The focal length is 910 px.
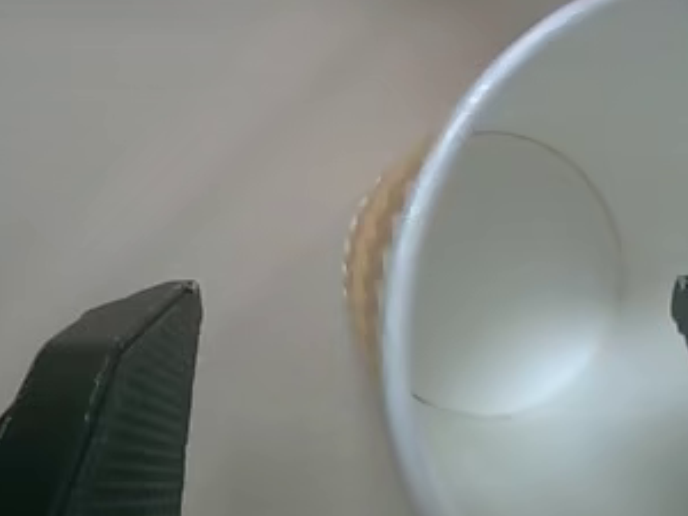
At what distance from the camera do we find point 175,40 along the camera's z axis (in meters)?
0.158

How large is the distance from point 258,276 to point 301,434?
0.093 feet

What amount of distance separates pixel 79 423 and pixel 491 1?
0.402ft

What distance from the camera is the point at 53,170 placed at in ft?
0.509

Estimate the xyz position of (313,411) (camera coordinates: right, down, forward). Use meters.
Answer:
(-0.005, 0.026, 0.157)

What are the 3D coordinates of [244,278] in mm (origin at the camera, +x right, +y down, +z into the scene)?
(-17, 4, 160)

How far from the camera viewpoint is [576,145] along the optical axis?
0.161 m

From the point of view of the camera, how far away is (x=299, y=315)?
0.525 ft

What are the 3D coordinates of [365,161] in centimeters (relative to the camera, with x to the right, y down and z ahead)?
(0.4, -1.7, 16.2)

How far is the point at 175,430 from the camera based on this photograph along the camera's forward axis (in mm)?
92

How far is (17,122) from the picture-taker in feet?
0.505

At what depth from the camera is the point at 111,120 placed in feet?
0.513

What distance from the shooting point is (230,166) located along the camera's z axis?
16.0cm

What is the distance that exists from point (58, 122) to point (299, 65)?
0.141 feet

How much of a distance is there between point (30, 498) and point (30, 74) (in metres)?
0.108

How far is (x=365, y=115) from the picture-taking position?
16.3 centimetres

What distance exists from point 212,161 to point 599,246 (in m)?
0.070
